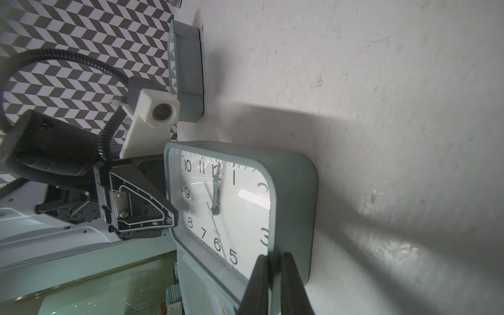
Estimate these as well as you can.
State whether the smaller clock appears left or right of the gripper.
Left
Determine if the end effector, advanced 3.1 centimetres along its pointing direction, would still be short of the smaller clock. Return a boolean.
True
